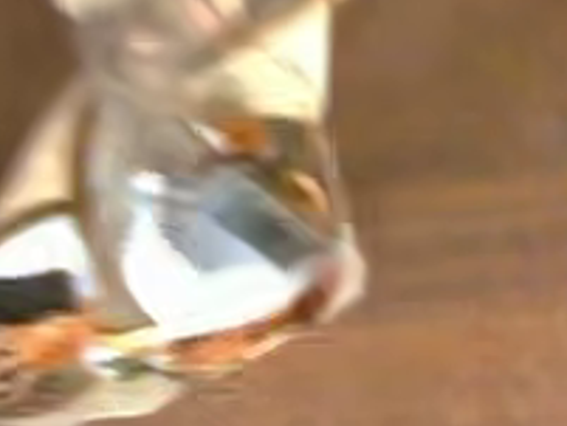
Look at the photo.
Distance, point (540, 275) to the spot near (207, 156), in inches?
Answer:
3.8
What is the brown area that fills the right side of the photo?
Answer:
A plain brown surface, possibly wooden.
From where this photo was taken, how far away is the spot near (207, 156), in inches?
Answer:
8.4
Checking: how far is point (294, 354) from my camera right now, in inches?
Answer:
10.0
From this vantage point, how far off is point (337, 218), in inches?
Answer:
8.1
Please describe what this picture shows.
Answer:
The picture is a blurry close-up of something shiny with white, grey, orange and cream patches, set against a brown surface.
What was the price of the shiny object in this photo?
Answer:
The price of the shiny object cannot be determined from the photo.
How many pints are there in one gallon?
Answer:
Eight pints.
